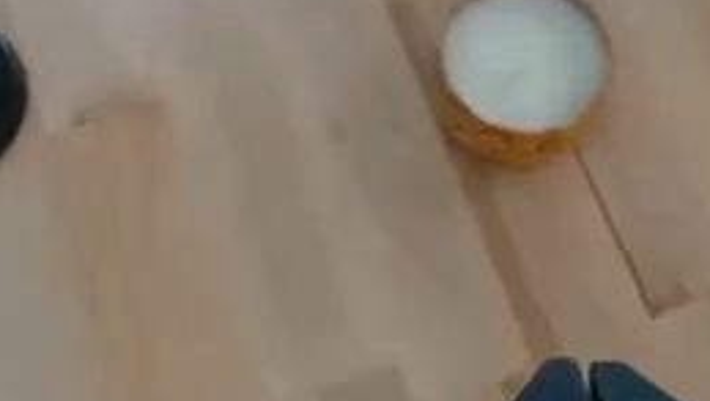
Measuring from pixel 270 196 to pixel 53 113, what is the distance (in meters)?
0.08

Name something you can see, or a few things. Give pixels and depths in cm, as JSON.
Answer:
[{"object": "small candle", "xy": [524, 64], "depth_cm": 30.5}]

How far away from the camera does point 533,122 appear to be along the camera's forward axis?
0.971 ft

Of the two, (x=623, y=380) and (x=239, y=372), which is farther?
(x=239, y=372)

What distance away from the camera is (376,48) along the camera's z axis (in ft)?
1.13

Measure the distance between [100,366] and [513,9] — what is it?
188mm

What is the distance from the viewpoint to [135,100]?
34.6 centimetres

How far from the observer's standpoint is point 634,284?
0.31m

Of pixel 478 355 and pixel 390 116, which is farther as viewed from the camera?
pixel 390 116

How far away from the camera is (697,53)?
13.02 inches

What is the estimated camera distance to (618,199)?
1.038 ft

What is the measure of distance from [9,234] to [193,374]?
0.08 meters

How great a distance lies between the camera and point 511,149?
1.010 ft

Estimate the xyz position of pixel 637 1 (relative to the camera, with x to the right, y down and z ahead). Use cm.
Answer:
(11.0, -7.8, 34.0)

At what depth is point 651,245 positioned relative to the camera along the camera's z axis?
310 mm

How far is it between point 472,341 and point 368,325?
3.6cm

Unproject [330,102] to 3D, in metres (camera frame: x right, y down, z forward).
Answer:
(-0.007, -0.035, 0.339)

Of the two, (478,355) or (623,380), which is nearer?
(623,380)
